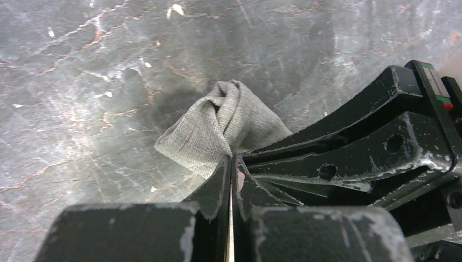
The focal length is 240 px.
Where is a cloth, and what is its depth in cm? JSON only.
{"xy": [228, 125], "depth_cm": 15.8}
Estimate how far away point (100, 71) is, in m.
0.146
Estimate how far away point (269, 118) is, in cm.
17.1
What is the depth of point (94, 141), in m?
0.153
